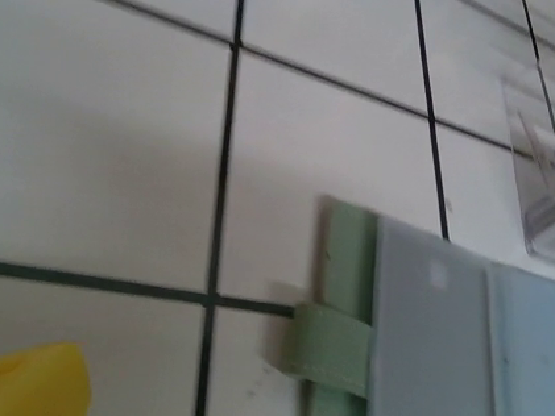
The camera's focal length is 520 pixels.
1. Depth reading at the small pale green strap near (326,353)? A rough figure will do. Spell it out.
sixteen centimetres
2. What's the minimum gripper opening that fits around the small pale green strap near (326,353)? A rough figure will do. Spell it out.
three centimetres
